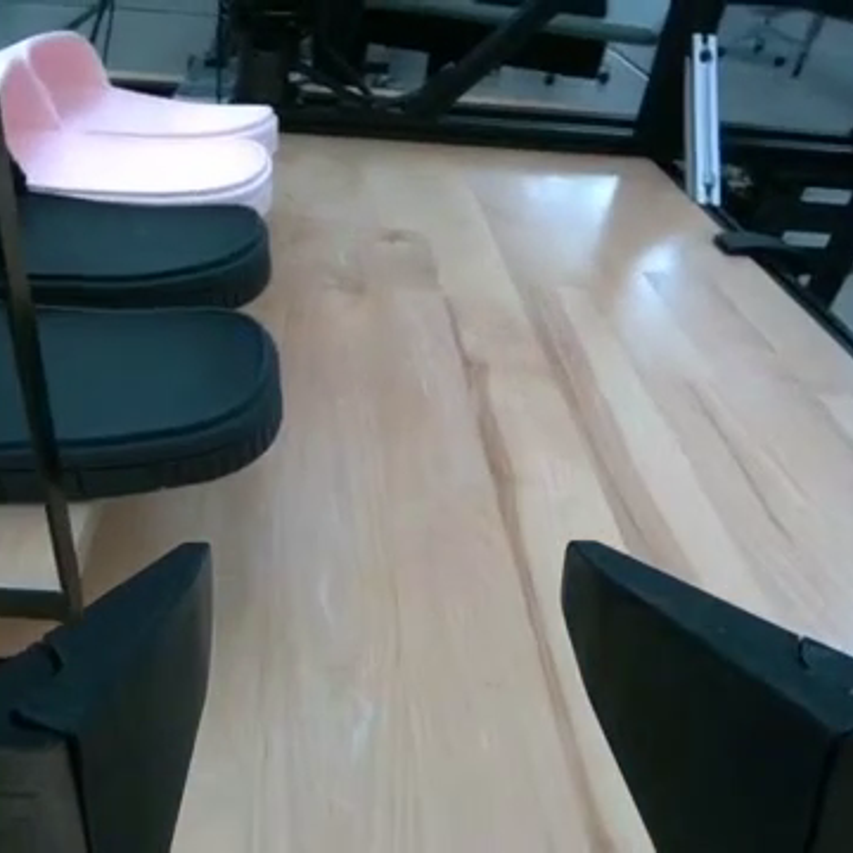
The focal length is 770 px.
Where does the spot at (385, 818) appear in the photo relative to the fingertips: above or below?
In the photo, the spot at (385, 818) is below the fingertips.
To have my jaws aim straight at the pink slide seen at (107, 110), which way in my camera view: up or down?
That's a move up.
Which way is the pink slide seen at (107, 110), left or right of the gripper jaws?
left
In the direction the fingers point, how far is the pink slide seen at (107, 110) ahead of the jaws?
Something like 41.6 centimetres.
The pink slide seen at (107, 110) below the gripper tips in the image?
No.
